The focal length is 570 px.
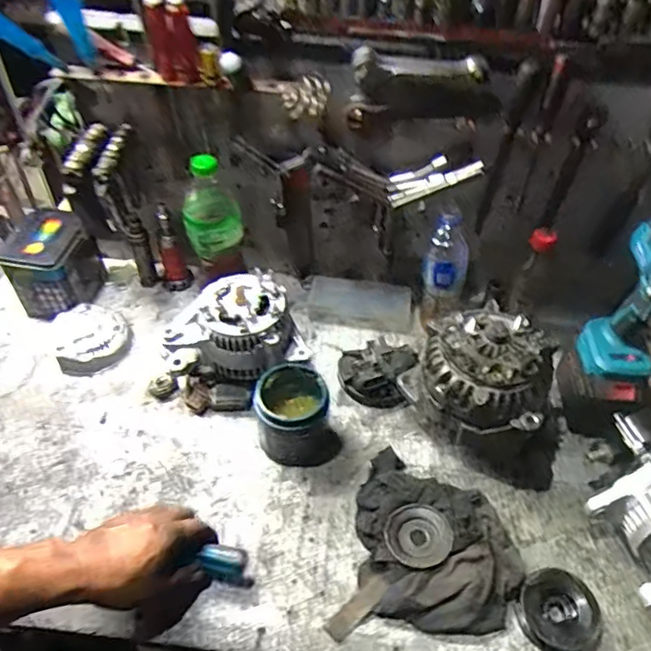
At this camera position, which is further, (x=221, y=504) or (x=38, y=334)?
(x=38, y=334)

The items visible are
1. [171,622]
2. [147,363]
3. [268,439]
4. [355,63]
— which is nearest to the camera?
[171,622]

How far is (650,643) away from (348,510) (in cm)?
35.0

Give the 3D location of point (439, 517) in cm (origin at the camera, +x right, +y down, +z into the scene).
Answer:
(13.2, 22.2, 65.6)

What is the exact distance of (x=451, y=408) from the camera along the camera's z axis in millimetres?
668

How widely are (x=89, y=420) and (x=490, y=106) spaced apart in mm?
669

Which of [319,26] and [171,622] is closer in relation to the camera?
[171,622]

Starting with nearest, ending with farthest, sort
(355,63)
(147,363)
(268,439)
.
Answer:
(355,63) < (268,439) < (147,363)

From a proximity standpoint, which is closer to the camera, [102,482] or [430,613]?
[430,613]

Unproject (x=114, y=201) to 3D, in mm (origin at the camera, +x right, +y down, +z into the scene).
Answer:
(-283, -166, 760)

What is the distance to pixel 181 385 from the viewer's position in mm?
805

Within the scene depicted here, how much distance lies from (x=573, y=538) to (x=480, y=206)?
17.94 inches

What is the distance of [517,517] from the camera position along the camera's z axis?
2.284 feet

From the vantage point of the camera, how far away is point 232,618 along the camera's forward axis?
60.7cm

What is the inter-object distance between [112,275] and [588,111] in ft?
2.500

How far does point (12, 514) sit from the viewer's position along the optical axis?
67.3 cm

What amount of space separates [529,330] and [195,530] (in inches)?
17.39

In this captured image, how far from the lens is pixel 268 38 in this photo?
69.7 centimetres

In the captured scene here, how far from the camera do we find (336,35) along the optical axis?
705 mm

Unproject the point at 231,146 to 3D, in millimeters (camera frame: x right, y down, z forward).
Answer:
(-125, -237, 751)

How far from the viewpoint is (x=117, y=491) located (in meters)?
0.705

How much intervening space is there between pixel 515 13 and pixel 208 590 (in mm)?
740

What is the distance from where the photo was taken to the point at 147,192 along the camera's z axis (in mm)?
897
